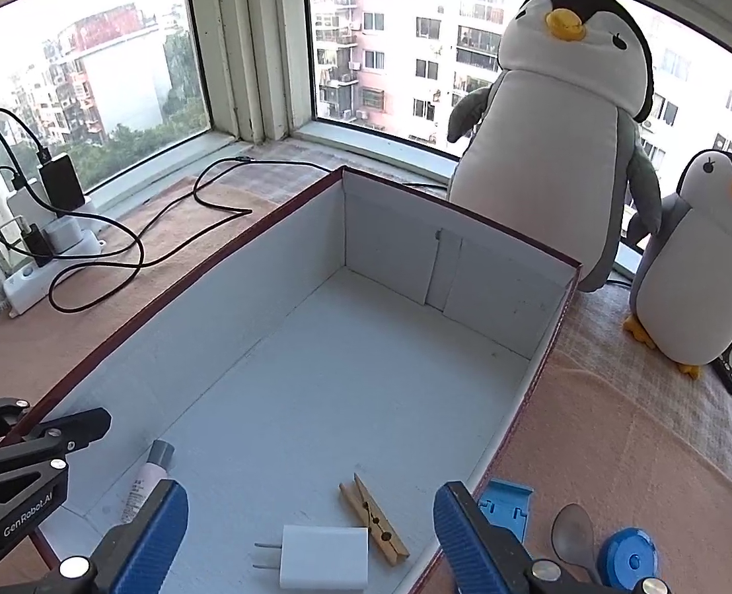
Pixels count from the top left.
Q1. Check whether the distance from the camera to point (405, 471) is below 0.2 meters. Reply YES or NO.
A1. NO

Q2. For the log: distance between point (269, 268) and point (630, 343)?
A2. Best guess: 0.342 meters.

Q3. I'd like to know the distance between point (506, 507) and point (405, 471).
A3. I'd say 0.071 meters.

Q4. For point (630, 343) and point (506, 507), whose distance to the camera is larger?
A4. Point (630, 343).

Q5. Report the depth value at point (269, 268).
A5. Its depth is about 0.279 meters.

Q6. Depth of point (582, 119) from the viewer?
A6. Somewhere near 0.278 meters.

